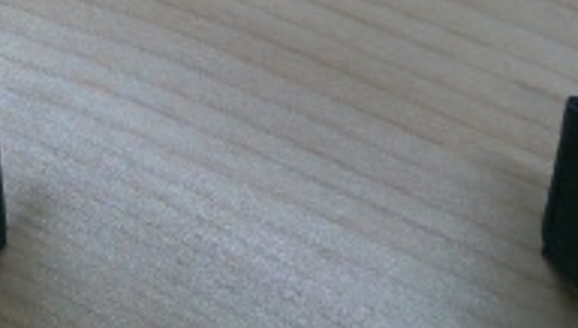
(1) how far away is pixel [311, 215] from the camera in this shot
(in centimeters)
Solution: 10.3 centimeters
(2) how far away is pixel [308, 79] from the camera in this shot
(in centimeters)
Solution: 11.2 centimeters
(3) how far away is pixel [543, 151] from the camera in this shot
(in centimeters)
Solution: 11.1 centimeters
(4) how far away is pixel [22, 94] from the camera in this shot
(in centimeters)
Solution: 10.6 centimeters
(5) how far away is pixel [468, 311] from the camera in this shot
(in centimeters)
Solution: 10.0 centimeters
(6) how far away is pixel [236, 43] from the camera in this shot
(in centimeters)
Solution: 11.4 centimeters
(7) Distance of pixel [567, 109] from the lens? (in centimeters)
Solution: 8.4 centimeters
